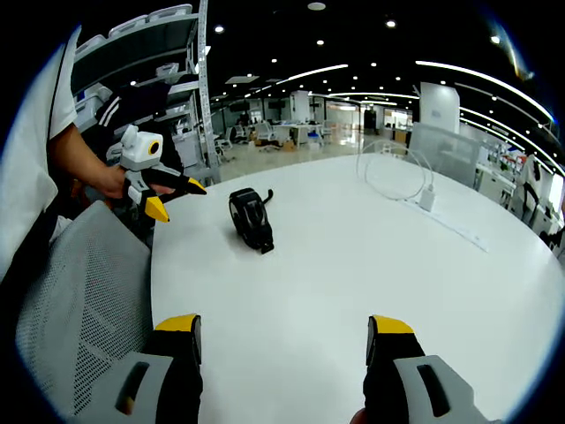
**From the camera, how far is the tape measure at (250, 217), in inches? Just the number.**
11.3

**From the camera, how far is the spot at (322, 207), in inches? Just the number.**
15.8

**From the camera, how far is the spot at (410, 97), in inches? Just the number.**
152.2

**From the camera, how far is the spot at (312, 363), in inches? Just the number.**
5.6

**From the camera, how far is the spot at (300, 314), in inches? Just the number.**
7.6

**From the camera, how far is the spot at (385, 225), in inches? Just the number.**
12.7

